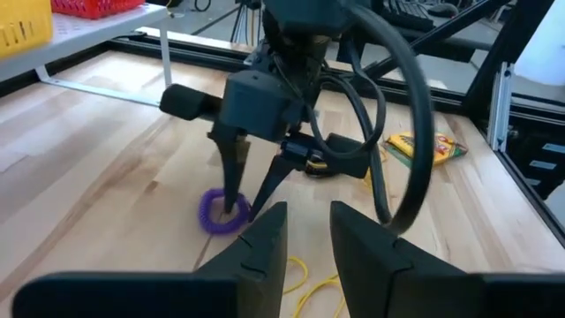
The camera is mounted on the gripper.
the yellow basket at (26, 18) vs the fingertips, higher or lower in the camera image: Higher.
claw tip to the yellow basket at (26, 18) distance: 24.3 centimeters.
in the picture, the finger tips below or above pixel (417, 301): Above.
